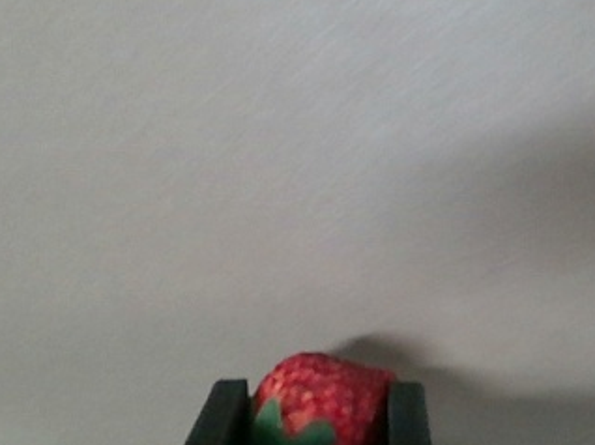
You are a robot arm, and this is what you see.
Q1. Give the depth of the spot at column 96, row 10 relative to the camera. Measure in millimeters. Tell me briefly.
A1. The camera is separated from the spot at column 96, row 10 by 180 millimeters.

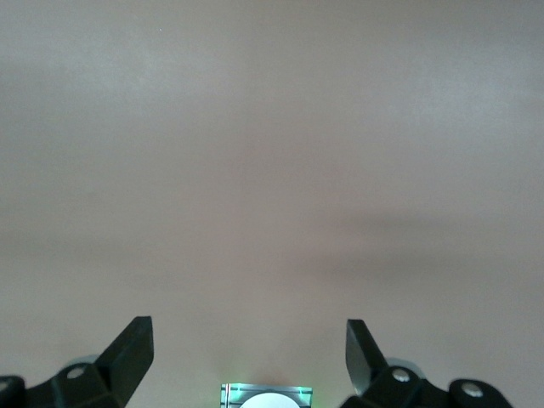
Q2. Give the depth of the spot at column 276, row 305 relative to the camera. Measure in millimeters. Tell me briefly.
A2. The camera is separated from the spot at column 276, row 305 by 655 millimeters.

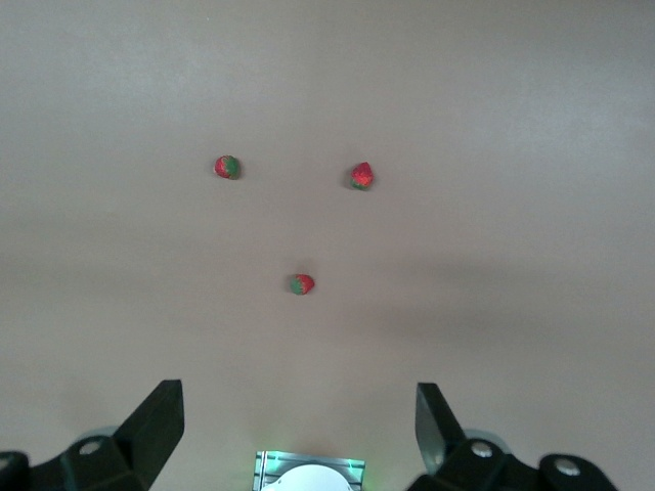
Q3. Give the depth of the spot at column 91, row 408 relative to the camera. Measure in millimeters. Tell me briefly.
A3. The camera is separated from the spot at column 91, row 408 by 672 millimeters.

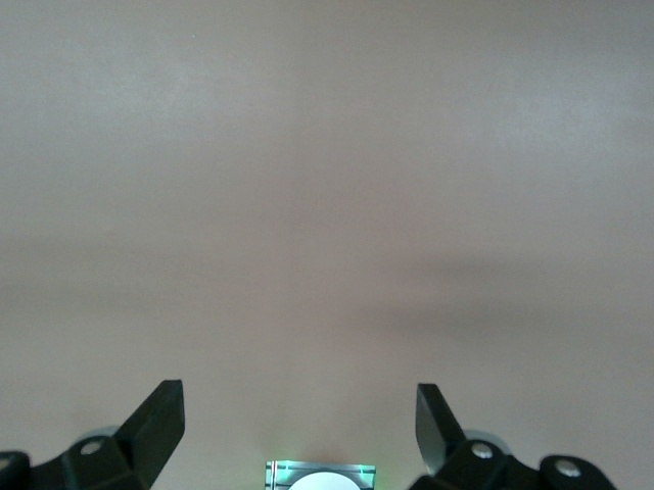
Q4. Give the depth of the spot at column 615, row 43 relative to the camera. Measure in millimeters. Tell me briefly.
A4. The camera is separated from the spot at column 615, row 43 by 546 millimeters.

